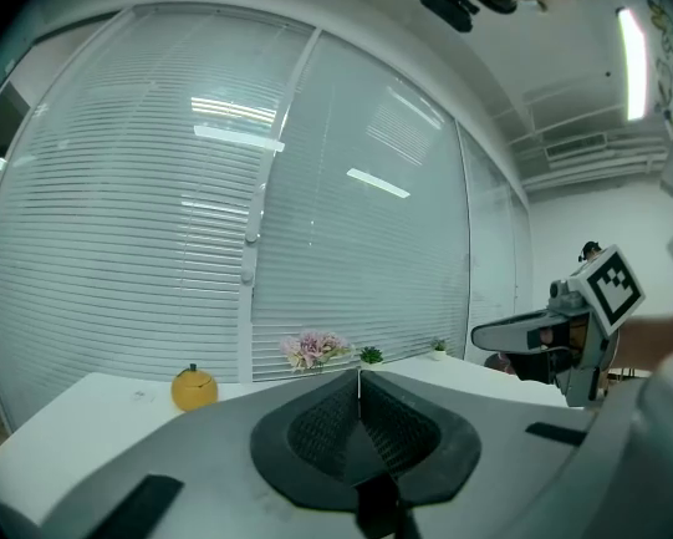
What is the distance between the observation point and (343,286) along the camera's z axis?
0.57 meters

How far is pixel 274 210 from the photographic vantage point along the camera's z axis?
1.636 ft

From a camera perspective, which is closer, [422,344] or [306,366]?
[306,366]

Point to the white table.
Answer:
[82, 411]

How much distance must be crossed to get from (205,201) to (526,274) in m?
2.93

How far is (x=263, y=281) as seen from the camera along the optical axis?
1.557 feet

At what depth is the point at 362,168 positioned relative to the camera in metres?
0.64

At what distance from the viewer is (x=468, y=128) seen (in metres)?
1.14

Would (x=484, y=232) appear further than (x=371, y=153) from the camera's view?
Yes

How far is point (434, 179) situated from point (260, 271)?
89.5cm

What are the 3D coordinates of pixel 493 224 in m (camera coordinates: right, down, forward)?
(1.181, -0.362, 1.145)

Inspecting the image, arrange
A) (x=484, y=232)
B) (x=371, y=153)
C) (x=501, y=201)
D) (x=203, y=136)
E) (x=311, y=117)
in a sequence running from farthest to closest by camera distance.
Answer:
(x=501, y=201)
(x=484, y=232)
(x=371, y=153)
(x=311, y=117)
(x=203, y=136)

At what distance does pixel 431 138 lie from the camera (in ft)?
2.82

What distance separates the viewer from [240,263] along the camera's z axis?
0.45 m

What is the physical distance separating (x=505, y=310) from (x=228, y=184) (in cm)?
194.1

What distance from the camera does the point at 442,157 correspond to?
884 mm

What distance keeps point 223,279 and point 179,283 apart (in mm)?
108

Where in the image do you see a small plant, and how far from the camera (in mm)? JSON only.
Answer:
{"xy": [371, 356], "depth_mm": 518}

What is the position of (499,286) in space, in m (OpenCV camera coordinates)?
(1.242, 0.117, 1.137)
